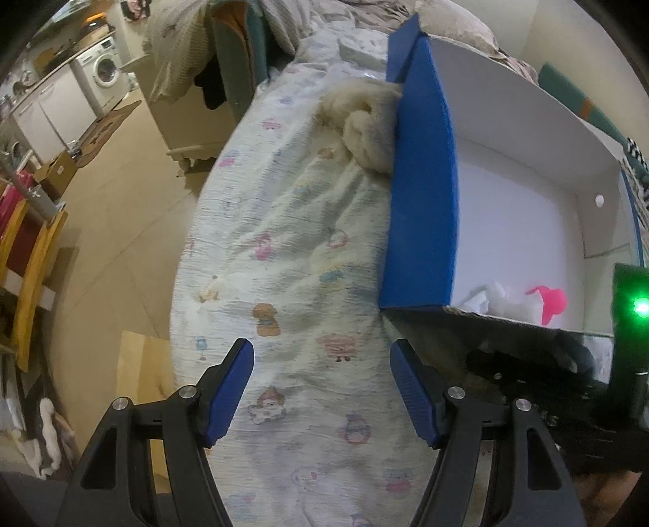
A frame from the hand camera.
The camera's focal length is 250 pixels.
What distance is the spot at pixel (337, 262) from the camera at?
The distance between the lens and the spot at pixel (337, 262) is 21.3 cm.
Who is nearer to the camera, the spot at pixel (120, 200) or the spot at pixel (476, 351)?
Comparing how far the spot at pixel (120, 200) and the spot at pixel (476, 351) are from the camera, the nearer is the spot at pixel (476, 351).
please estimate depth for the spot at pixel (420, 122)
The picture puts the spot at pixel (420, 122) at a depth of 15.0 cm.
From where this photo was taken, how far away is the spot at pixel (411, 226)?
The estimated depth of the spot at pixel (411, 226) from the camera is 15.6 cm.
